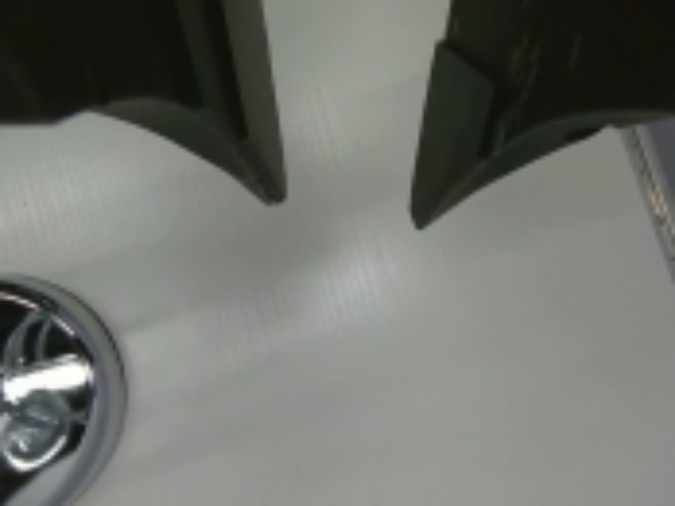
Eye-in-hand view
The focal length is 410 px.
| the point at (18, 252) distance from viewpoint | 248 mm |
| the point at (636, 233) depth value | 288 mm |
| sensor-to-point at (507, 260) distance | 277 mm |
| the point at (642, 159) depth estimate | 297 mm |
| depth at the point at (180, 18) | 55 mm |
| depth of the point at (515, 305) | 274 mm |
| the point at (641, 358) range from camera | 279 mm |
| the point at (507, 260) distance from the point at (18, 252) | 310 mm |
